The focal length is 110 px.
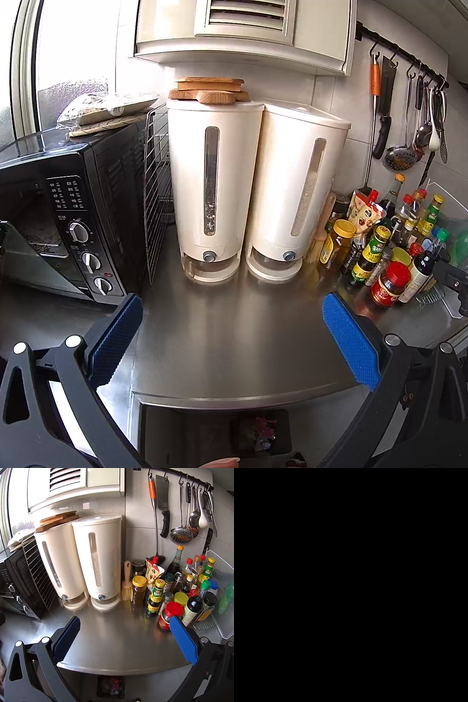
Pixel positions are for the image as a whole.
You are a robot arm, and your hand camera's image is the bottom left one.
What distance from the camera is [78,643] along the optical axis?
38.4 cm

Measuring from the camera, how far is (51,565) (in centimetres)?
35.7

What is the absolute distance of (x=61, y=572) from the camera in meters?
0.383

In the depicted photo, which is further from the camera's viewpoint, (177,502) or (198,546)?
(198,546)

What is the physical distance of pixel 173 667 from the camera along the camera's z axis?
282 mm

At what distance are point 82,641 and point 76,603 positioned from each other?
202 millimetres

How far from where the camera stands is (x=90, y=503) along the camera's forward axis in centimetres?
45.3

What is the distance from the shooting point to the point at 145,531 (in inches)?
17.40

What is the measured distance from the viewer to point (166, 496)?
316 millimetres

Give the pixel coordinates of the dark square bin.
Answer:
[110,686]

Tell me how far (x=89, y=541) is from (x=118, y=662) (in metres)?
0.412

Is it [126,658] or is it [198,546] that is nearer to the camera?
[126,658]

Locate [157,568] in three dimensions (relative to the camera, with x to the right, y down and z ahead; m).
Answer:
(0.155, -0.065, 0.407)

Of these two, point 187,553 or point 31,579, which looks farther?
point 187,553

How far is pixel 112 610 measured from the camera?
0.515 m

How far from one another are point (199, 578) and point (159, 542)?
26.5 cm

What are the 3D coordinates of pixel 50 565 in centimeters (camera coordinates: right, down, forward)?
(-25.0, -7.3, 35.6)

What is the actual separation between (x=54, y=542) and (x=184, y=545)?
57.2 centimetres
